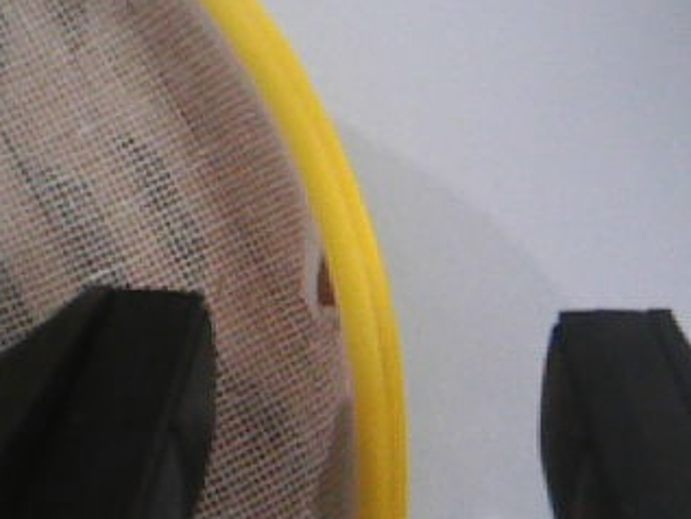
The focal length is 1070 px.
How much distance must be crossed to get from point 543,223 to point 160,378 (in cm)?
18.6

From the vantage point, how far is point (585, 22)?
0.275 m

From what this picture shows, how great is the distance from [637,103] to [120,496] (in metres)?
0.218

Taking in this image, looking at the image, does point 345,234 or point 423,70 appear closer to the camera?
point 345,234

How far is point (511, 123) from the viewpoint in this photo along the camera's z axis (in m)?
0.272

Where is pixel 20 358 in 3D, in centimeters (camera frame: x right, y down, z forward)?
(-2.9, 0.9, 9.9)

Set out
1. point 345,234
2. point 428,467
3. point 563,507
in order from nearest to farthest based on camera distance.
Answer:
point 563,507 → point 345,234 → point 428,467

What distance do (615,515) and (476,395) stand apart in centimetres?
18.4

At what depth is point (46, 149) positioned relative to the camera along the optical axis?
16.3 cm

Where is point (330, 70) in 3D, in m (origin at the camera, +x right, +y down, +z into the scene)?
(-0.004, -0.048, 0.272)

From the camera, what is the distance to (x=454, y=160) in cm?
27.1

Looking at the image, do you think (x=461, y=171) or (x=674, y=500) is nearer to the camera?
(x=674, y=500)

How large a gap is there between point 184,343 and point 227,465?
0.211ft

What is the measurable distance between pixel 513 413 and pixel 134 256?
0.435 feet

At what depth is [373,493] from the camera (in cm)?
14.7

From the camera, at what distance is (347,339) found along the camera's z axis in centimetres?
14.7

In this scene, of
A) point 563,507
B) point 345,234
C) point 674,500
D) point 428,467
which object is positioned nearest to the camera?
point 674,500

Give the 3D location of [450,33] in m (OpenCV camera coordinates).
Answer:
(0.027, -0.059, 0.273)

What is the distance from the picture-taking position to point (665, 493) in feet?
0.279

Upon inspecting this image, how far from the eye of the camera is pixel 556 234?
0.271 meters

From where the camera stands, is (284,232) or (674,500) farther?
(284,232)

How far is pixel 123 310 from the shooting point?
0.359ft
